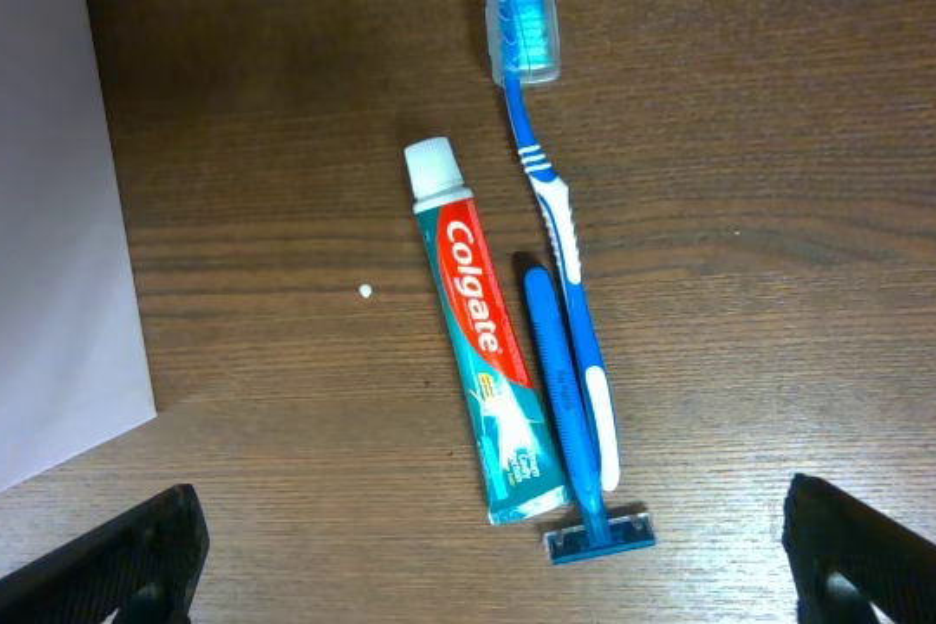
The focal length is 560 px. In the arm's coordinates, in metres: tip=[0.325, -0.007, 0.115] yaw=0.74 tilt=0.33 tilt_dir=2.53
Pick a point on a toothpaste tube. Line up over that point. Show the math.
Toothpaste tube: at (482, 347)
Spot straight below the gripper: (497, 376)
Gap right in the picture ~ -0.005 m
Gap up in the picture ~ 0.011 m
Picture right, in the arm's axes = (cos(yaw), sin(yaw)) = (cos(0.74), sin(0.74)) = (0.738, 0.674)
Picture up, in the arm's axes = (-sin(yaw), cos(yaw)) = (-0.674, 0.738)
Move = gap right * picture right + gap up * picture up = -0.005 * (0.738, 0.674) + 0.011 * (-0.674, 0.738) = (-0.011, 0.005) m
New position = tip + move = (0.325, -0.007) + (-0.011, 0.005) = (0.314, -0.002) m
Length of the move = sqrt((-0.011)**2 + 0.005**2) = 0.012 m
Lined up to begin with (within 0.02 m)? 0.012 < 0.02, so yes
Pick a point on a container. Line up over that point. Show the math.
Container: at (11, 260)
Spot straight below the gripper: (497, 376)
Gap right in the picture ~ -0.145 m
Gap up in the picture ~ 0.042 m
Picture right, in the arm's axes = (cos(yaw), sin(yaw)) = (cos(0.74), sin(0.74)) = (0.738, 0.674)
Picture up, in the arm's axes = (-sin(yaw), cos(yaw)) = (-0.674, 0.738)
Move = gap right * picture right + gap up * picture up = -0.145 * (0.738, 0.674) + 0.042 * (-0.674, 0.738) = (-0.135, -0.067) m
New position = tip + move = (0.325, -0.007) + (-0.135, -0.067) = (0.190, -0.074) m
Length of the move = sqrt((-0.135)**2 + (-0.067)**2) = 0.151 m
Lined up to begin with (within 0.02 m)? 0.151 >= 0.02, so no
